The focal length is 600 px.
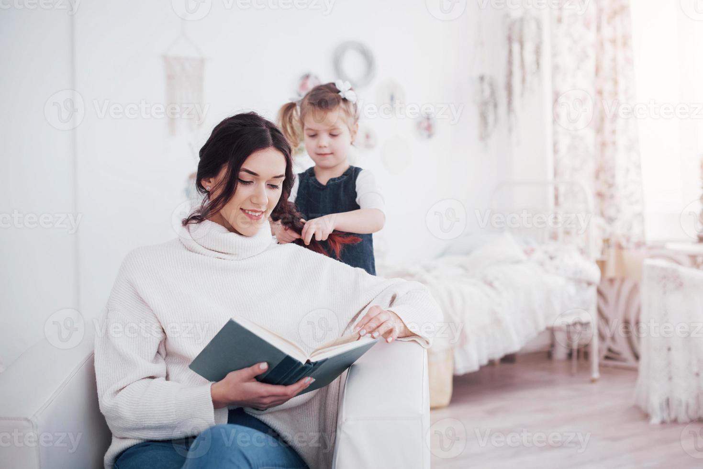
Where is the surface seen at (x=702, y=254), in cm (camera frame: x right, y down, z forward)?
(164, 10, 280)

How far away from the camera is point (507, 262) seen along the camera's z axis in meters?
3.26

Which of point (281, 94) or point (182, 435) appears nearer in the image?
point (182, 435)

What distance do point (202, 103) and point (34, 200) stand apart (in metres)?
0.87

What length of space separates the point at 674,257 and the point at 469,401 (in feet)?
4.24

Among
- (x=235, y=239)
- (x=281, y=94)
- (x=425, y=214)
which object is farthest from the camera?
(x=425, y=214)

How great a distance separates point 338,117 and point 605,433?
5.47ft

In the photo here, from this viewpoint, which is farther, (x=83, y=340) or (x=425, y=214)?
(x=425, y=214)

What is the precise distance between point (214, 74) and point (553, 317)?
2.10 m

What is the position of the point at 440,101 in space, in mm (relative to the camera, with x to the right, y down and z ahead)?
(575, -865, 3881)

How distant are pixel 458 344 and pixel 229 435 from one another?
188 centimetres

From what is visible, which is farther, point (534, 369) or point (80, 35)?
point (534, 369)

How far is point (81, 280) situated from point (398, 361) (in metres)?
1.97

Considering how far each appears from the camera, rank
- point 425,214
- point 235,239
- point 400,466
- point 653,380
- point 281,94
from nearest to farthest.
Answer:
point 400,466
point 235,239
point 653,380
point 281,94
point 425,214

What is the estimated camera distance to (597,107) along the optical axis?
3.69m

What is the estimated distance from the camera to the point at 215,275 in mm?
1296

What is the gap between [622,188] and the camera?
3598 mm

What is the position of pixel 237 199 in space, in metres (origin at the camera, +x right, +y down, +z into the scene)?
(-0.25, -0.08, 1.31)

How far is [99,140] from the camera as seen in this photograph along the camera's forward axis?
2695mm

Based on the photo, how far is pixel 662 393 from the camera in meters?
2.48

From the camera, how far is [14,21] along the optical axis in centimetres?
247

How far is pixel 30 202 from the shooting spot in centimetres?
253

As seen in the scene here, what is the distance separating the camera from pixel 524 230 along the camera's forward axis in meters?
3.97
